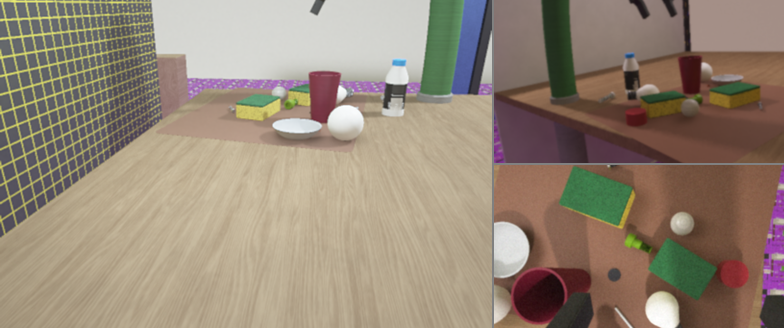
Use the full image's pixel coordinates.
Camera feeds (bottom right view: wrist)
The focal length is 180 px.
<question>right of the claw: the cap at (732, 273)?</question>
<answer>yes</answer>
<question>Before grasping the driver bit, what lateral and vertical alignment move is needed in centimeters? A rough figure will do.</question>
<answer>left: 7 cm, down: 18 cm</answer>
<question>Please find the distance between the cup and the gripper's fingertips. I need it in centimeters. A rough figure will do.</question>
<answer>~26 cm</answer>
